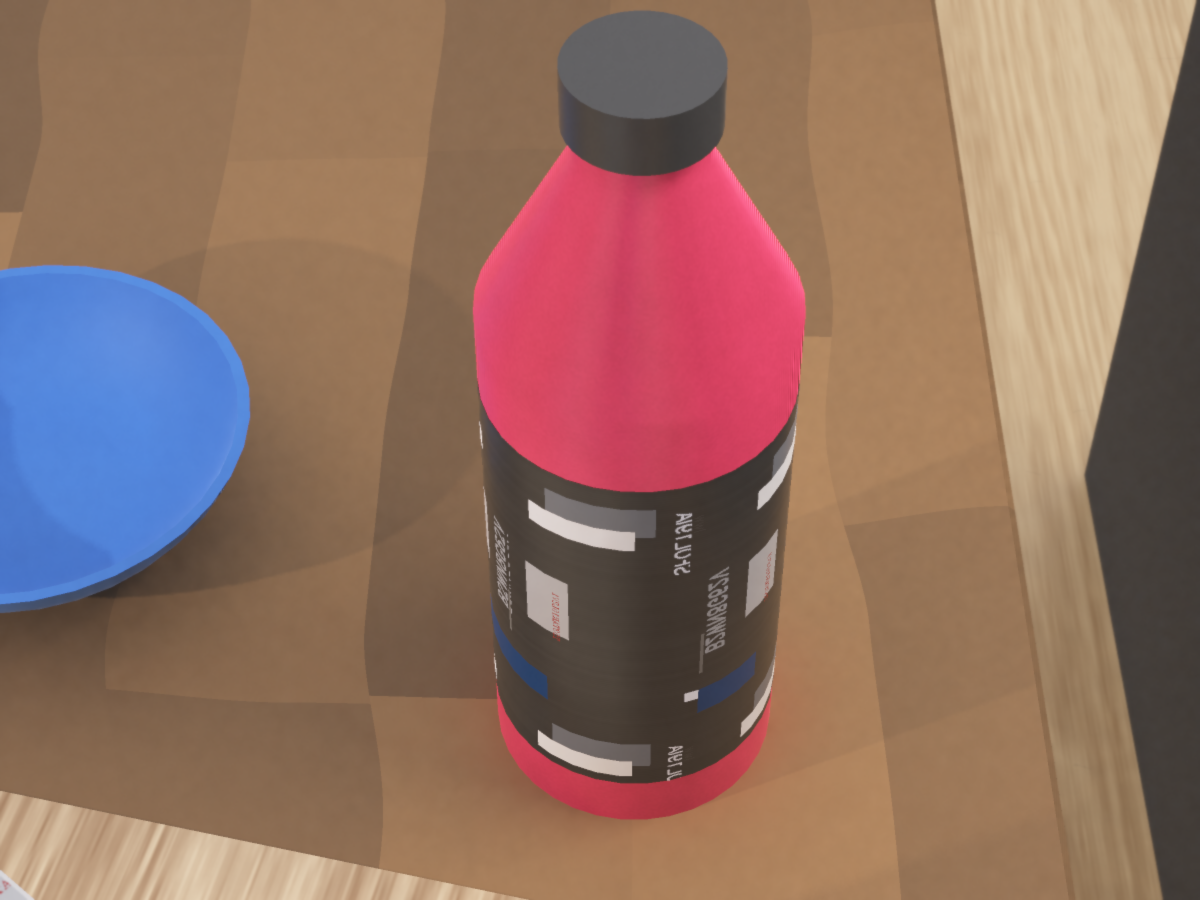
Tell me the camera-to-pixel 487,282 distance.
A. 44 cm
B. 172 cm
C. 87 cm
A
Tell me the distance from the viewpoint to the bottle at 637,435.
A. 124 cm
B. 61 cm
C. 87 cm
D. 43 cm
D
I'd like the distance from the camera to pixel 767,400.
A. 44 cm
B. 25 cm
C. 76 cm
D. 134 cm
A
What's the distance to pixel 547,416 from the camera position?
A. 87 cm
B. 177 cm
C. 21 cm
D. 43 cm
D
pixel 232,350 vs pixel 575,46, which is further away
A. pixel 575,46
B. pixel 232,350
B
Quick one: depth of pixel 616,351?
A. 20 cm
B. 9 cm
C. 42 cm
C
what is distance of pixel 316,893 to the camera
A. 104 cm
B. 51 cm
B
